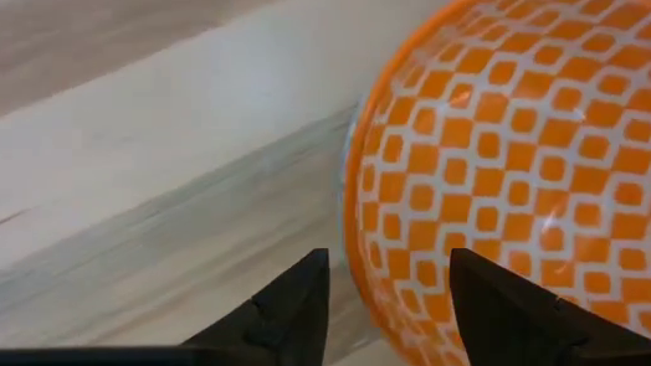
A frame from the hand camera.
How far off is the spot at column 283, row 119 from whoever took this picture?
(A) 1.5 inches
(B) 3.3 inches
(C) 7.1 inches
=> C
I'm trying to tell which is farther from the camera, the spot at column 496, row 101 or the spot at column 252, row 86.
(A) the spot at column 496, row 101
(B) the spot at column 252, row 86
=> B
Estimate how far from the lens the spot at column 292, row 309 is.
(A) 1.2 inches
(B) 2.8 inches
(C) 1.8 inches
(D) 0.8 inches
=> B
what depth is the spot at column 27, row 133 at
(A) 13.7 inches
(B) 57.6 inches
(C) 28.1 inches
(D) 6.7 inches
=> D
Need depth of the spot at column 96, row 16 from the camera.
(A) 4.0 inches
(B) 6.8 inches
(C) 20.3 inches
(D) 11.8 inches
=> B
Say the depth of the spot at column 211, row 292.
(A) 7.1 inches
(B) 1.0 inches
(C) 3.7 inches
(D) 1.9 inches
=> A
